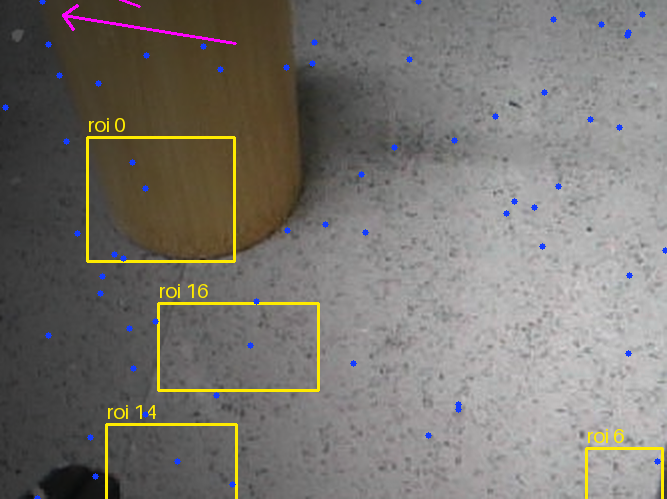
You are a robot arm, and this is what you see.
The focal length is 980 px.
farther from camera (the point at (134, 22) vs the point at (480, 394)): the point at (480, 394)
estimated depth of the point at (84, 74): 31.6 centimetres
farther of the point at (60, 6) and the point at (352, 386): the point at (352, 386)
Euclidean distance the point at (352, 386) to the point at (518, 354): 6.0 centimetres
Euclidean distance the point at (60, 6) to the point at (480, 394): 18.5 centimetres
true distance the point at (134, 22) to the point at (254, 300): 11.9 centimetres
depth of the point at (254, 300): 36.8 centimetres
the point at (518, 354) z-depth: 34.9 centimetres
